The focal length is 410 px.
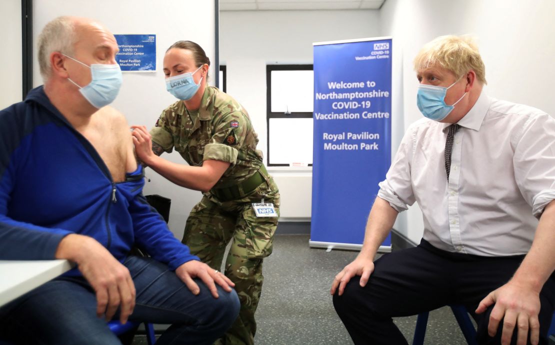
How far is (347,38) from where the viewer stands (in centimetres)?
477

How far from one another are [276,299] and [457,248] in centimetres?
151

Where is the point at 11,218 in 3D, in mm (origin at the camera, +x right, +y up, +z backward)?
(-597, -104, -927)

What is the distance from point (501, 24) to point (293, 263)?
89.6 inches

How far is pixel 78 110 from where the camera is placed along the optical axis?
112 cm

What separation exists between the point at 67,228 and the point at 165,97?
45.2 inches

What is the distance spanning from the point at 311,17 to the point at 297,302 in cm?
347

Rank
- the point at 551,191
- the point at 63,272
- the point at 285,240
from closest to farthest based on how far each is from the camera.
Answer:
the point at 63,272 < the point at 551,191 < the point at 285,240

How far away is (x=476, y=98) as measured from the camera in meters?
1.35

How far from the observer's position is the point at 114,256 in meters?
1.13

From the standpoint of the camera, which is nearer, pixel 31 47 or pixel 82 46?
pixel 82 46

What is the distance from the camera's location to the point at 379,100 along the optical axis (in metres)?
3.83

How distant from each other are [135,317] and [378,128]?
3166mm

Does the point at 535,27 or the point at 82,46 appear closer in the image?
the point at 82,46

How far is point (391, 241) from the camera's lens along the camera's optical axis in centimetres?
418

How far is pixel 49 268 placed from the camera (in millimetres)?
667

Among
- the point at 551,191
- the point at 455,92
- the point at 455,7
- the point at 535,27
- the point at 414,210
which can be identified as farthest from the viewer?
the point at 414,210

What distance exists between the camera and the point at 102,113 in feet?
4.24

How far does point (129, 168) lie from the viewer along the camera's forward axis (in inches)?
48.9

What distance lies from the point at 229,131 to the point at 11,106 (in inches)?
29.5

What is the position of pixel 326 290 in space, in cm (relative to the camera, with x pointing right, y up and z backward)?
(32, -78, -272)

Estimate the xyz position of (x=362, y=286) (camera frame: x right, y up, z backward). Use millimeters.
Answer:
(258, -346, -1252)

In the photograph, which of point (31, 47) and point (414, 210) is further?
point (414, 210)
